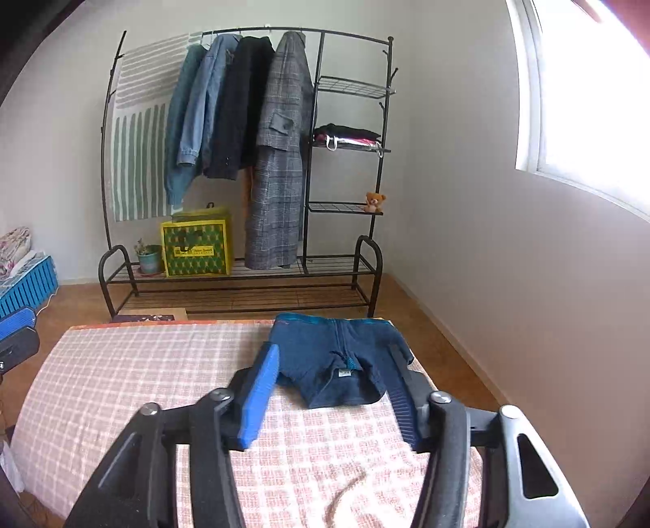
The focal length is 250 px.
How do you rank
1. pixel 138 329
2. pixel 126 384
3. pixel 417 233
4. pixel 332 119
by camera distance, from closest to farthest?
pixel 126 384 → pixel 138 329 → pixel 332 119 → pixel 417 233

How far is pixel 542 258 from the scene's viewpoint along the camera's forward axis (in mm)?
644

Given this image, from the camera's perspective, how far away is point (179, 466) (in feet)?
0.94

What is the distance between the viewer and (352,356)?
52.4 centimetres

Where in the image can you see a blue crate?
(24, 284)

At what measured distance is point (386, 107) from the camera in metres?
0.97

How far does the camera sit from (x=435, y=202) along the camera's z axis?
50.16 inches

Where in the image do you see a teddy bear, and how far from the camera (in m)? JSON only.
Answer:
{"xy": [374, 200], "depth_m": 1.147}

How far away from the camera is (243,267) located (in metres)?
1.24

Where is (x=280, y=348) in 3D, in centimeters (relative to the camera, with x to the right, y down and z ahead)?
(-9.9, 14.0, 50.8)

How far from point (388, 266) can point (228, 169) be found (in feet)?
4.53

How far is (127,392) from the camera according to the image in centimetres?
39.1

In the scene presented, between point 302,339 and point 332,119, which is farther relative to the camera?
point 332,119

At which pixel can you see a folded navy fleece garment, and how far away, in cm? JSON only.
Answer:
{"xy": [336, 349], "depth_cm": 54.7}

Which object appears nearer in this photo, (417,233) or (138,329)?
(138,329)

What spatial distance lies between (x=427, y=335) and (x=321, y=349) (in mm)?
897

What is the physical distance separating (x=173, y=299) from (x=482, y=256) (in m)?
1.63

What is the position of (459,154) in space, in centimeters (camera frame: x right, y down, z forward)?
(66.7, -64.2, 102.1)

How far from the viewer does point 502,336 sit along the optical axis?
0.84m

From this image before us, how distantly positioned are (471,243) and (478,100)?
0.73m

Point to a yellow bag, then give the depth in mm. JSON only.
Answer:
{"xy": [197, 243], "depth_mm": 1000}

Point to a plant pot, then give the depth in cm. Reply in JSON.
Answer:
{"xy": [148, 258], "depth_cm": 101.1}

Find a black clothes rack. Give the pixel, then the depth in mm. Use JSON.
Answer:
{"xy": [252, 277], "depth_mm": 1146}
